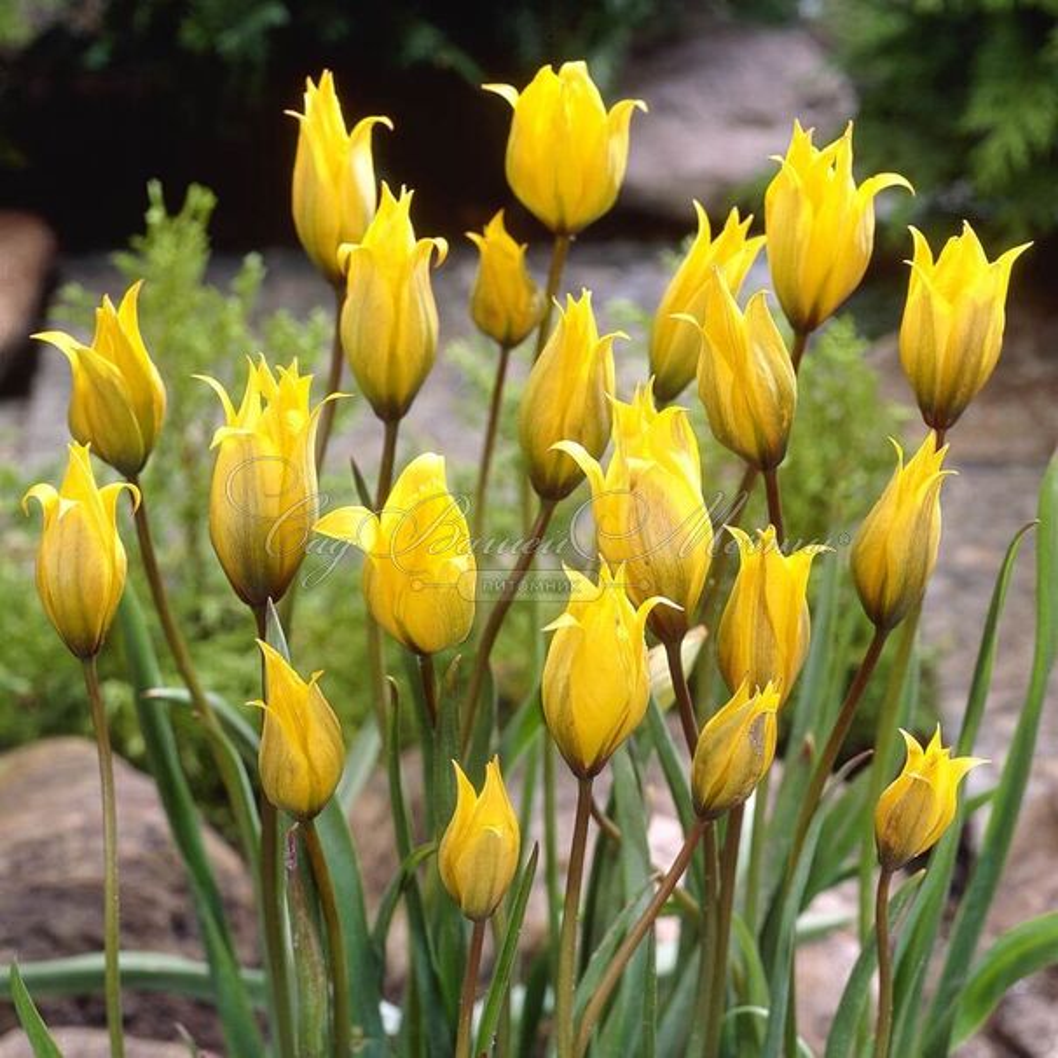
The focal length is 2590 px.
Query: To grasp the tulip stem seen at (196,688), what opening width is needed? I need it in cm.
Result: 0.3 cm.
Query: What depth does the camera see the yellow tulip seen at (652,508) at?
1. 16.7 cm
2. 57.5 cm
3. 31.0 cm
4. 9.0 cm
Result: 2. 57.5 cm
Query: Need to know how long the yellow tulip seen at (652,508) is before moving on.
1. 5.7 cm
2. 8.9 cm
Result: 1. 5.7 cm
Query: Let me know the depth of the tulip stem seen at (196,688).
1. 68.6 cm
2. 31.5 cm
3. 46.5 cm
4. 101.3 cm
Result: 1. 68.6 cm
